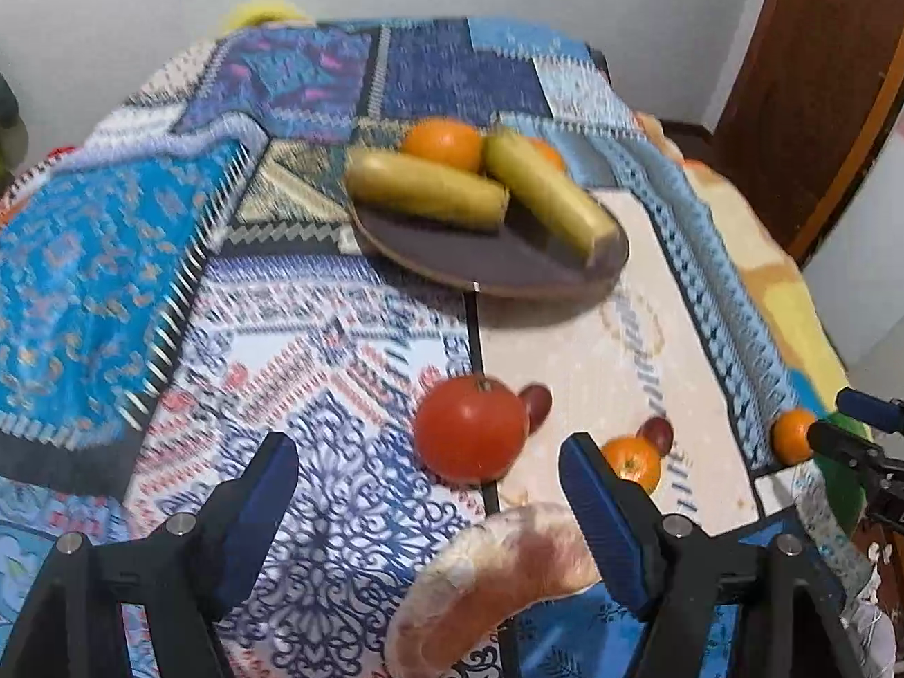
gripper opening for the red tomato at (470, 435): 46 mm.
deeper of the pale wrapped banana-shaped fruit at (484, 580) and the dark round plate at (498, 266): The dark round plate.
